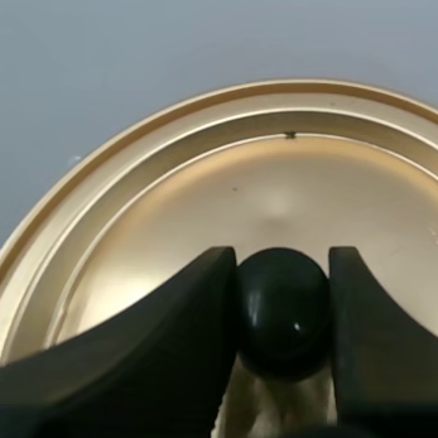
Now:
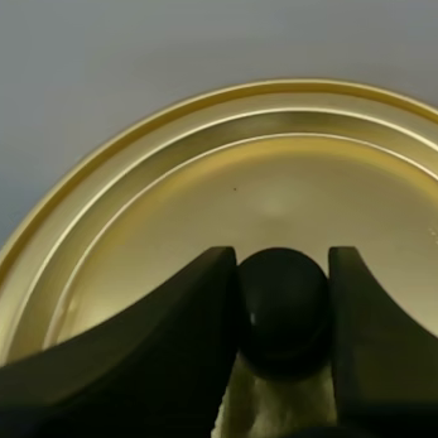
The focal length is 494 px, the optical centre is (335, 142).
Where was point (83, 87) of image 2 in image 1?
hidden
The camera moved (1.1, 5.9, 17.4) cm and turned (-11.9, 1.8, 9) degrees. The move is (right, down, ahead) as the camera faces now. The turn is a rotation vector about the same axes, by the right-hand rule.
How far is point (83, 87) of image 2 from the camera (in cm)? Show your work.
Match in image 1: hidden, so can't triangulate
Depth by eye: about 22.2 cm
